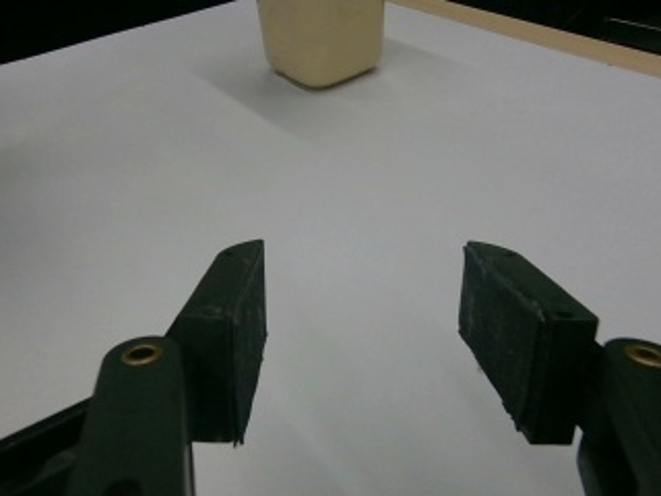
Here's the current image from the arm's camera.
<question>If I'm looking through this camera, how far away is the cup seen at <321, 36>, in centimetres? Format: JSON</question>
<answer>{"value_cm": 32.6}</answer>
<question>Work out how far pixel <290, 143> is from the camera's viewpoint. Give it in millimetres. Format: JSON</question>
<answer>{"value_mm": 307}</answer>
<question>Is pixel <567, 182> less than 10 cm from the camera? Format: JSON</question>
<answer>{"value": false}</answer>
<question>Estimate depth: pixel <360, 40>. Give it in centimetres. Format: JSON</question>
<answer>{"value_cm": 34.9}</answer>
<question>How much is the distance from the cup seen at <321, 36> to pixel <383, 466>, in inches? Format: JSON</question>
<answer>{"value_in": 11.3}</answer>
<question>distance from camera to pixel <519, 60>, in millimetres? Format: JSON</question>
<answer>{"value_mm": 383}</answer>
